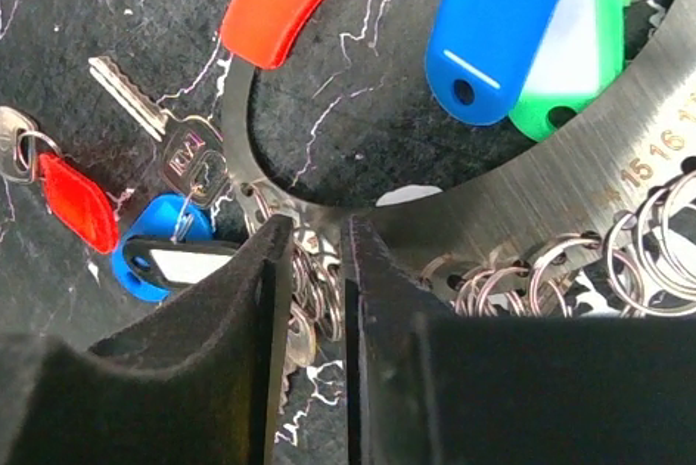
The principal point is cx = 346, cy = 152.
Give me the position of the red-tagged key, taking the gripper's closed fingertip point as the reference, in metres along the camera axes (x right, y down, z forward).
[-0.073, -0.003, 0.044]

